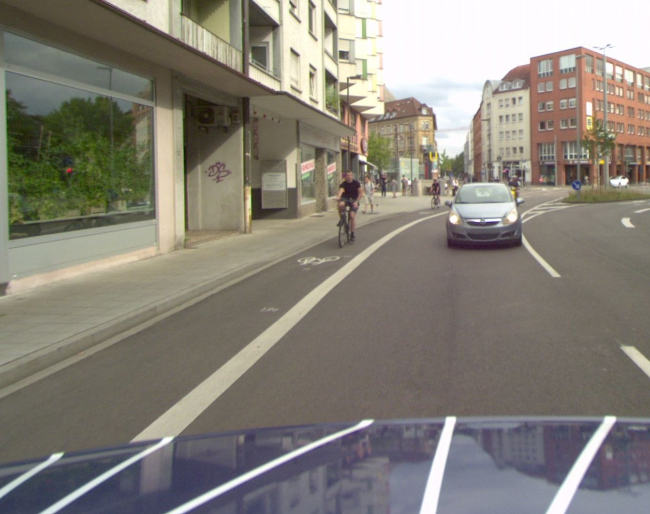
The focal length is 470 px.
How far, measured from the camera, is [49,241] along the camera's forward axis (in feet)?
26.0

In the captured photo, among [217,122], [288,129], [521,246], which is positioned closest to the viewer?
[521,246]

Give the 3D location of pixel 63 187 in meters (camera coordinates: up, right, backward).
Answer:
(1.16, -3.79, -8.45)

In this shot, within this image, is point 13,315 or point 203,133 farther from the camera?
point 203,133

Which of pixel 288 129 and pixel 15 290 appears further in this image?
pixel 288 129

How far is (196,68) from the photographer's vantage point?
9.69 metres

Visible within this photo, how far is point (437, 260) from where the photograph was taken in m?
9.46

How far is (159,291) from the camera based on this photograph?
7.93m

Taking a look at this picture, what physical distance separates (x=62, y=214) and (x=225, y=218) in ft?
19.1

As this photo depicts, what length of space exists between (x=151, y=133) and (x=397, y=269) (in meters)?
5.33

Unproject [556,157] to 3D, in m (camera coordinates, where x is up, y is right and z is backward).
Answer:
(15.92, 38.02, -69.98)

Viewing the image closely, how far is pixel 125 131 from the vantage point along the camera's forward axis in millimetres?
10668

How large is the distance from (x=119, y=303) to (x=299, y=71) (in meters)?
13.7

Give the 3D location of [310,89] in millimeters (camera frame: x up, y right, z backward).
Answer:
(7132, -500, -20146)

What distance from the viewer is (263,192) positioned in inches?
722

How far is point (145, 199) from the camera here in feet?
33.2

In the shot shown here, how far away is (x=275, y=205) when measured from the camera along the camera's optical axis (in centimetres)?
1854

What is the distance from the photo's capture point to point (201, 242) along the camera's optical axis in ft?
38.5

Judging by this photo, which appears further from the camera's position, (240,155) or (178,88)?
(240,155)

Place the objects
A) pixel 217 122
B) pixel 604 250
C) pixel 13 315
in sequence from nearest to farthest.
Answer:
1. pixel 13 315
2. pixel 604 250
3. pixel 217 122

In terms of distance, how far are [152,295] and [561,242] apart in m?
8.17

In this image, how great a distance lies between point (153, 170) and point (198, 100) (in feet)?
8.77

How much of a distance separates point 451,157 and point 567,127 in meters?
20.2
